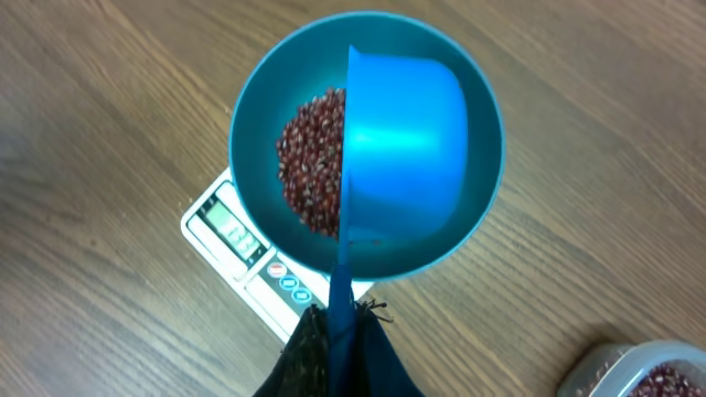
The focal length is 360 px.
Quick one: depth of pixel column 428, row 179? Reply in plain English.
=> Estimated at 13.2 cm.
Say the depth of pixel column 546, row 200. Reply in plain English.
=> The camera is 31.0 cm from pixel column 546, row 200.
Find the depth of pixel column 35, row 85. Reply in plain English.
=> It's about 33.6 cm away.
Which is further into the scene, pixel column 405, row 135 or pixel column 190, row 346? Reply in plain English.
=> Pixel column 190, row 346.
How far is pixel column 67, row 377 from me, looking through this camera? Reply in plain English.
=> The depth is 30.5 cm.
I'd like the distance from the camera to pixel column 148, row 363. Reply in plain English.
=> Maybe 30.4 cm.
